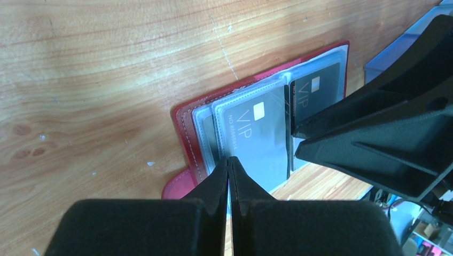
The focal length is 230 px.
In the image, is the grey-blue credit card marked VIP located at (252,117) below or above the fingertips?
Above
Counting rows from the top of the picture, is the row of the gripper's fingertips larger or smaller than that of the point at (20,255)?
Smaller
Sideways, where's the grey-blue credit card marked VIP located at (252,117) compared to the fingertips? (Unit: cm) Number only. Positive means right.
+1.5
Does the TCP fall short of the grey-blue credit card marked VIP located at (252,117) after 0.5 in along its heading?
Yep
